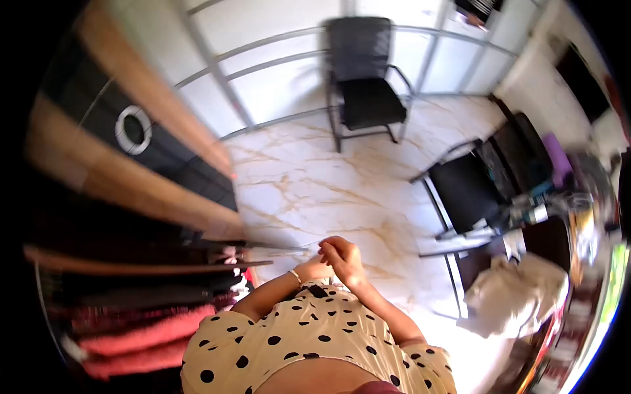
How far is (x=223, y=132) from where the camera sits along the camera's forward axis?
1599 millimetres

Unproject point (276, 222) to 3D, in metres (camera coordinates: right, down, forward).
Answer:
(-0.405, 0.187, 1.542)

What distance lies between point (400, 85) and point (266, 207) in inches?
53.58

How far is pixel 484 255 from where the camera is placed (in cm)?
92.9

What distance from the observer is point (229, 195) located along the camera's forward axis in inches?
55.92

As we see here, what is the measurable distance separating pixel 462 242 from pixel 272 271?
4.807 feet

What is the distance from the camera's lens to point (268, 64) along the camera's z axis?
1.11m

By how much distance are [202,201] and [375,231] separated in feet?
4.30

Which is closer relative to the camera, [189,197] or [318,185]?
[189,197]

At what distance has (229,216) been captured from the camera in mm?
1451

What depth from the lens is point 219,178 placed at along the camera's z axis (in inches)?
51.02

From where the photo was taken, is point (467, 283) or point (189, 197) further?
point (189, 197)

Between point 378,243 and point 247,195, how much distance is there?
1.13 meters

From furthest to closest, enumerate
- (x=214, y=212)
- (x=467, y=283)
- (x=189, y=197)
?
(x=214, y=212) → (x=189, y=197) → (x=467, y=283)

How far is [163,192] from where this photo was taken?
102.5 centimetres

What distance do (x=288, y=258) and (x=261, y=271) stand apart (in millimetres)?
248

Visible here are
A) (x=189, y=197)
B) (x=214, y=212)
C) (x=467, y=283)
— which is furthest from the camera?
(x=214, y=212)

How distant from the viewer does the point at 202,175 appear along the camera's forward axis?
3.975 feet

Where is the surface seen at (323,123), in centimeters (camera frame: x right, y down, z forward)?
(-4.1, -66.8, 170.8)

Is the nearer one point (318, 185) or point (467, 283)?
point (467, 283)

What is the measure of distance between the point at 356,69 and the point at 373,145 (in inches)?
25.82

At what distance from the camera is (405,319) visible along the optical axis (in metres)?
0.36

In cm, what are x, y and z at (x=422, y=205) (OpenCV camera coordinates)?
(73.7, 5.4, 145.9)
